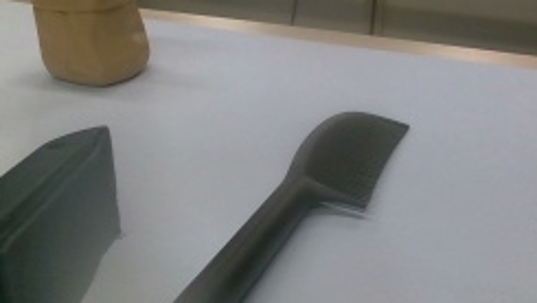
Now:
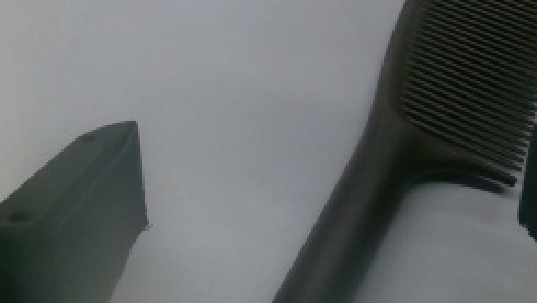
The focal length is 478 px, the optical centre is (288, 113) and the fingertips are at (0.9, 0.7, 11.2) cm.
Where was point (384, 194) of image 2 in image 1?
[291, 209]
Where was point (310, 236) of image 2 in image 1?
[242, 227]
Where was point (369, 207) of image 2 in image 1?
[280, 214]
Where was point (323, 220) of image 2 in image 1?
[252, 220]
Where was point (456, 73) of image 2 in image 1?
[334, 164]
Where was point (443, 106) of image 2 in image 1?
[327, 176]
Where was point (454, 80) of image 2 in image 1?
[333, 166]
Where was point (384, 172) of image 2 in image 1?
[292, 198]
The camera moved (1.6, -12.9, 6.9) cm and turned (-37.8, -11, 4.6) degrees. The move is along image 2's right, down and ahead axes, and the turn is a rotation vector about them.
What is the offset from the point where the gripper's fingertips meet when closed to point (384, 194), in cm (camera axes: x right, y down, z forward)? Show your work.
In image 1: (291, 209)
Lens distortion: small
Corrected for the turn = (291, 209) rotated by (37.8, 11, -4.6) degrees = (387, -132)
Parallax in y = -132 - 194 = -326 px
Pixels from centre = -132 - 113 = -245 px
Depth = (focal length * move down - pixels from centre * move ahead) / parallax = (478 * (-12.9) - (-245) * 6.9) / (-326) = (-6166.2 - (-1690.5)) / (-326) = -4475.7 / (-326) = 13.7 cm
Right of the camera = (x - centre x) * depth / focal length = (384 - 288) * 13.7 / 478 = 2.8 cm
Down from the camera = (y - centre y) * depth / focal length = (194 - 113) * 13.7 / 478 = 2.3 cm
Offset = (right, down, depth) - fingertips = (2.8, 2.3, 13.7) - (0.9, 0.7, 11.2) = (1.9, 1.6, 2.5) cm
Would closing now pinch that exact spot? no
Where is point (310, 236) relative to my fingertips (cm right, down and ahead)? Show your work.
In image 1: (242, 227)
Lens distortion: small
Corrected for the turn = (242, 227) rotated by (37.8, 11, -4.6) degrees = (334, -105)
Parallax in y = -105 - 236 = -341 px
Pixels from centre = -105 - 113 = -218 px
Depth = (focal length * move down - pixels from centre * move ahead) / parallax = (478 * (-12.9) - (-218) * 6.9) / (-341) = (-6166.2 - (-1504.2)) / (-341) = -4662 / (-341) = 13.7 cm
Right of the camera = (x - centre x) * depth / focal length = (310 - 288) * 13.7 / 478 = 0.6 cm
Down from the camera = (y - centre y) * depth / focal length = (236 - 113) * 13.7 / 478 = 3.5 cm
Offset = (right, down, depth) - fingertips = (0.6, 3.5, 13.7) - (0.9, 0.7, 11.2) = (-0.3, 2.8, 2.5) cm
Would closing now pinch that exact spot? no
